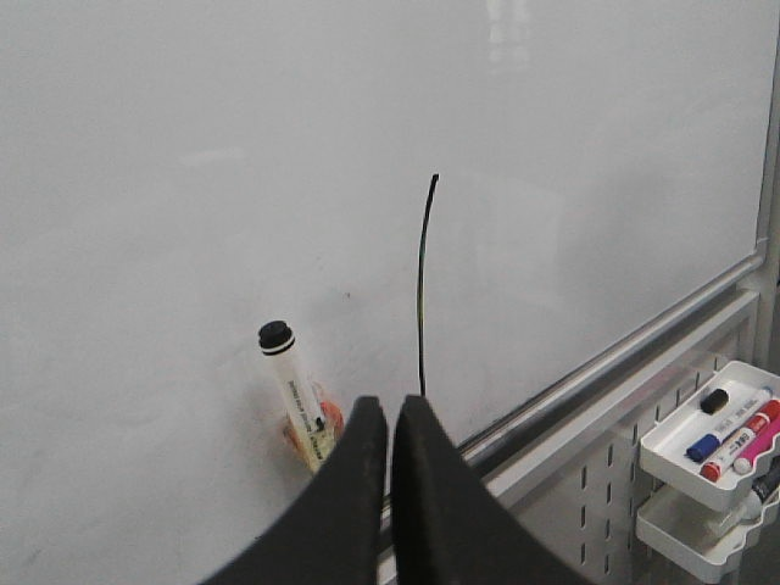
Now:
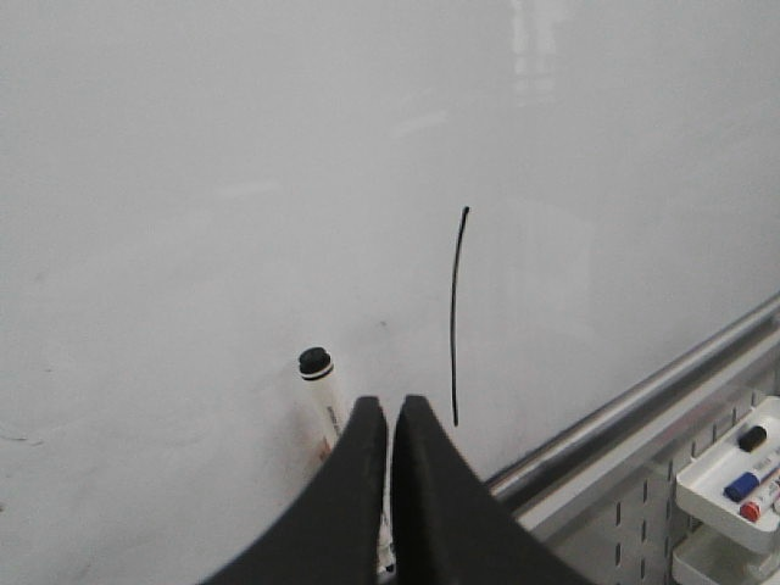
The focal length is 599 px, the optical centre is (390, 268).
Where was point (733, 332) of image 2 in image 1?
[698, 298]
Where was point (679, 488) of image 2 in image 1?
[643, 450]
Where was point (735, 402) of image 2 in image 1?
[698, 367]
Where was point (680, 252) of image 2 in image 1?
[648, 220]
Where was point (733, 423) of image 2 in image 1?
[696, 387]
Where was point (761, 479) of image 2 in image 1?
[722, 440]
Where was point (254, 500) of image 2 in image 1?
[215, 477]
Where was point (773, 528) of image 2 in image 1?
[732, 487]
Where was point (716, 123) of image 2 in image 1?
[686, 88]
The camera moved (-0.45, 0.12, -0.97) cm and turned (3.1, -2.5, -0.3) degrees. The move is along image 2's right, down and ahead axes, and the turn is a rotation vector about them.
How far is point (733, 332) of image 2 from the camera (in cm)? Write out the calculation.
In image 1: (698, 298)
Lens distortion: small
With the camera's turn undone = (698, 298) rotated by (-3.1, 2.5, 0.3) degrees = (733, 333)
Shift in y = 333 - 332 = 1 px, too small to triangulate
Estimated depth: about 55.3 cm
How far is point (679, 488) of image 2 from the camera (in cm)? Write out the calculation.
In image 1: (643, 450)
Lens distortion: small
With the camera's turn undone = (643, 450) rotated by (-3.1, 2.5, 0.3) degrees = (678, 492)
Shift in y = 492 - 488 = 4 px, too small to triangulate
Estimated depth: about 55.0 cm
